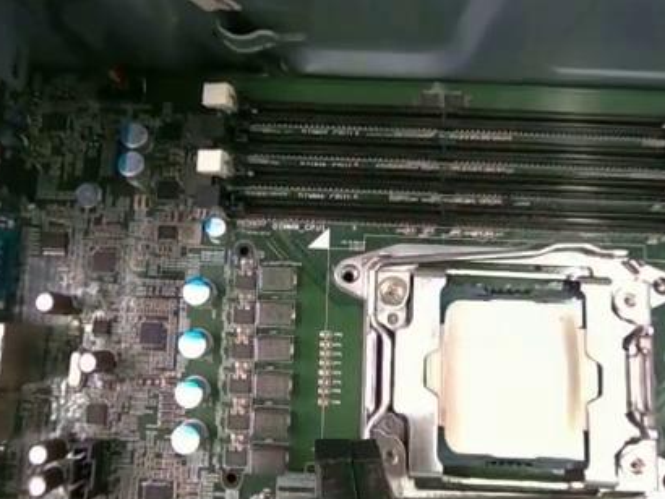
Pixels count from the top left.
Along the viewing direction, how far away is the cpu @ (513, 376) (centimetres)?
Close to 18.5 centimetres.

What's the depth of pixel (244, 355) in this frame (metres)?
Looks like 0.190 metres.

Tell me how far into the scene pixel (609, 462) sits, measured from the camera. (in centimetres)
About 18.4 centimetres.

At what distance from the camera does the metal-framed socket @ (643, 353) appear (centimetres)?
18.9 centimetres.

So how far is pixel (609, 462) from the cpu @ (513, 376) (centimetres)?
Around 3.5 centimetres.

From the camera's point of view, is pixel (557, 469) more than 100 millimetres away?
yes

